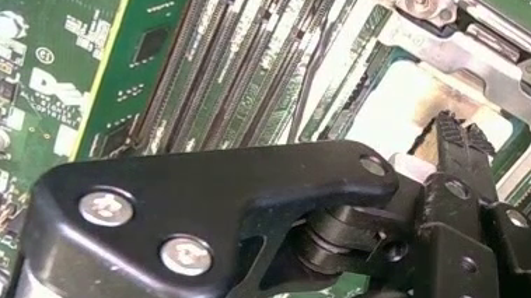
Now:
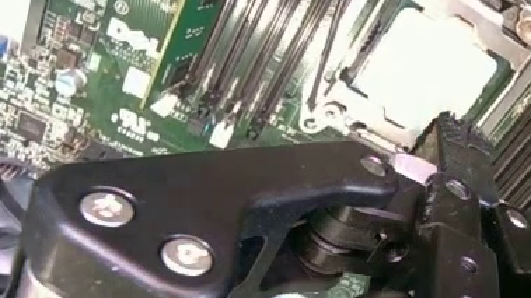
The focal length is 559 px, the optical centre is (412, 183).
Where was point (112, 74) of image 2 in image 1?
[40, 134]
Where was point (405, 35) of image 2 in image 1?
[398, 92]
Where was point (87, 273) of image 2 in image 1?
on the gripper
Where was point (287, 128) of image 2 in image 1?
hidden
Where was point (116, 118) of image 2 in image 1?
hidden
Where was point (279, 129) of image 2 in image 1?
hidden
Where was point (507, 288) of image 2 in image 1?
on the gripper
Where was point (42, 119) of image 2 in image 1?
out of view
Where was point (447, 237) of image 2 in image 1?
on the gripper
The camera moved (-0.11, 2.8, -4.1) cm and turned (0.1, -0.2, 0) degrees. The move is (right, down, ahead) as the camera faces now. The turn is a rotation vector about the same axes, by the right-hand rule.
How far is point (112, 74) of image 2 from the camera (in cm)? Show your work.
Same point in image 1: (40, 134)
Lens distortion: small
Corrected for the turn = (40, 134) rotated by (-0.1, 0.2, 0) degrees = (43, 135)
Shift in x = 43 - 112 = -69 px
Pixels from centre = 43 - 412 = -369 px
Depth = (focal length × move right - pixels from centre × move ahead) / shift = (559 × (-0.11) - (-369) × (-4.1)) / (-69) = (-61.49 - 1512.9) / (-69) = -1574.39 / (-69) = 22.8 cm
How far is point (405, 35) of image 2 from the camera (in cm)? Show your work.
Same point in image 1: (398, 92)
Lens distortion: small
Corrected for the turn = (398, 92) rotated by (-0.1, 0.2, 0) degrees = (400, 93)
Shift in y = 93 - 35 = 58 px
Pixels from centre = 93 - 183 = -90 px
Depth = (focal length × move down - pixels from centre × move ahead) / shift = (559 × 2.8 - (-90) × (-4.1)) / 58 = (1565.2 - 369) / 58 = 1196.2 / 58 = 20.6 cm
